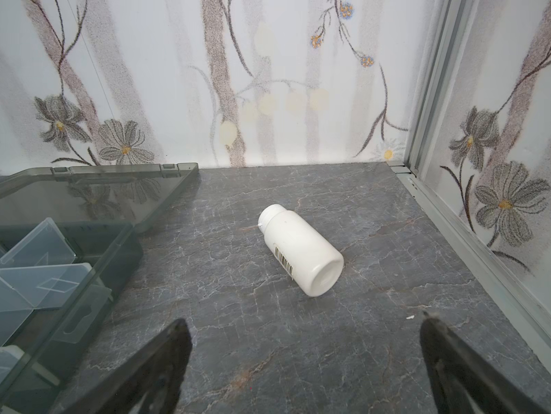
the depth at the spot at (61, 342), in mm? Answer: 190mm.
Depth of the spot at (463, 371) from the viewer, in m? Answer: 0.066m.
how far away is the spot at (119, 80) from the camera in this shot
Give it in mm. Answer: 443mm.
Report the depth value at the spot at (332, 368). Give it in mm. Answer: 184mm.
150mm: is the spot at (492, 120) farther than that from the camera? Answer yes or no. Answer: Yes.
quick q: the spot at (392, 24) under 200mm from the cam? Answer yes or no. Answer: No.
